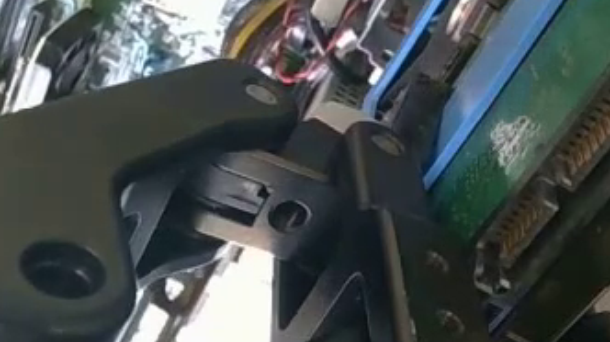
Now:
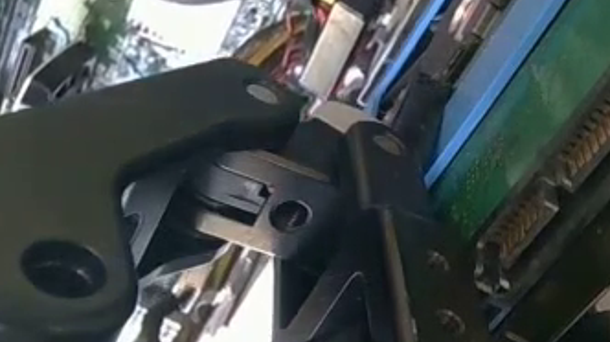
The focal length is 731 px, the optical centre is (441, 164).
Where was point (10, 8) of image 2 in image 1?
out of view
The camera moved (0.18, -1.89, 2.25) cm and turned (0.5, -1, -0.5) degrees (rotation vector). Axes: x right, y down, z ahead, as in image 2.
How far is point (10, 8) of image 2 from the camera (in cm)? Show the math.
Same point in image 1: out of view, so can't triangulate
Depth by eye ~ 35.4 cm
